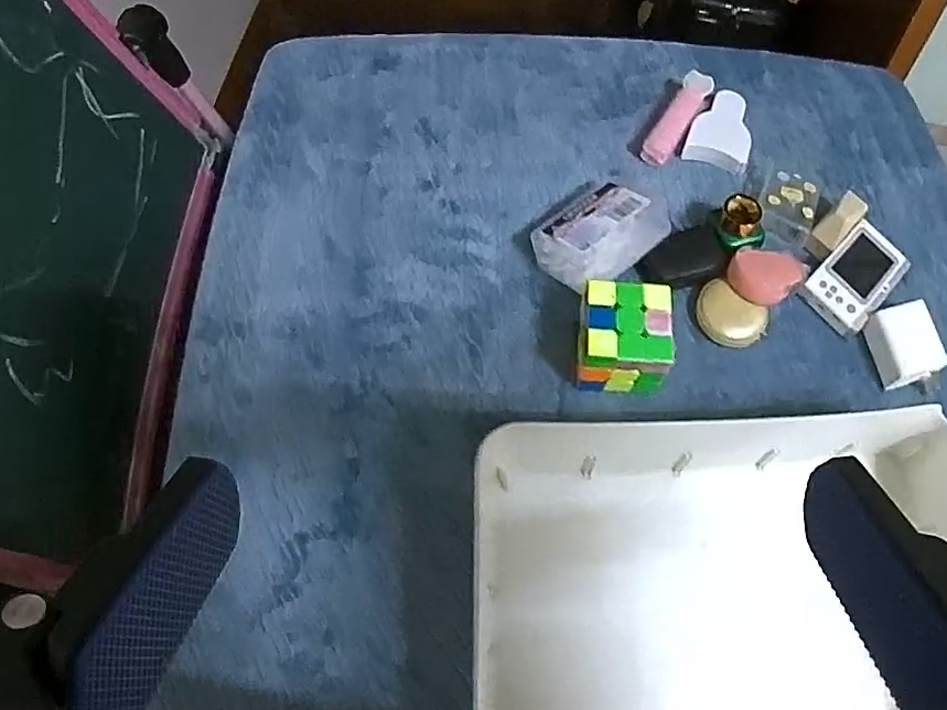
Query: A puck slides from the white charger horizontally toward the right border of the image. Will it go over the image's central vertical line?
Result: no
Query: If the camera rolled a half turn around its lens axis, which side of the image would the colourful puzzle cube located at <625, 321> be on, left or right?
Result: left
Query: Which one, the colourful puzzle cube located at <625, 321> or the white charger, is not the leftmost of the two?
Result: the white charger
